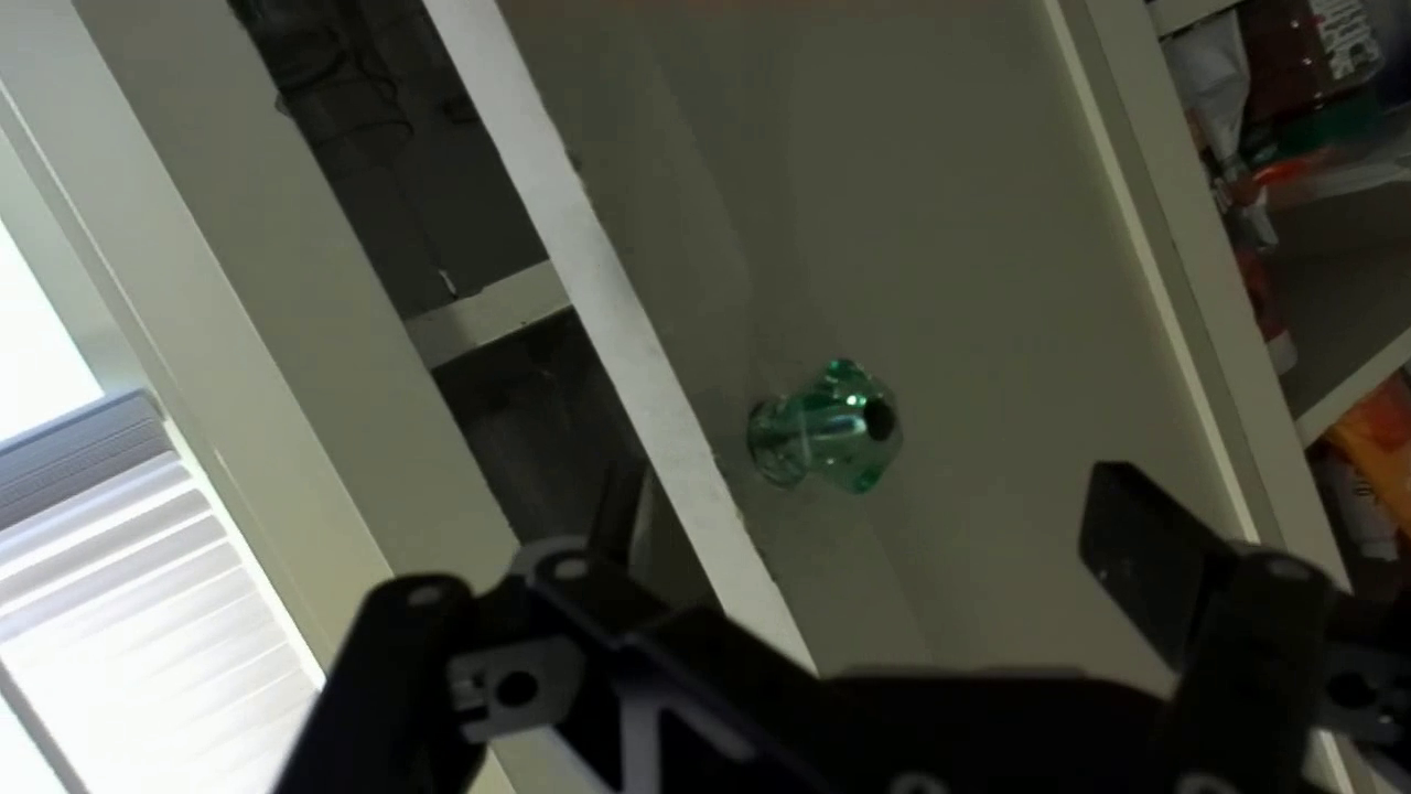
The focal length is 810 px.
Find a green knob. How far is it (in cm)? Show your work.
Pixel: (829, 428)
Opposite edges: (761, 475), (894, 401)
Span in the image = √((894 - 761)² + (475 - 401)²) = 152 px
Physical span ≈ 3.4 cm
Depth = focal length · physical span / span in the image = 810 · 3.4 / 152 = 18.1 cm
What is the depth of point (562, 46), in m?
0.169
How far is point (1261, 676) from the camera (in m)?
0.086
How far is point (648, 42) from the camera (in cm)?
18.8
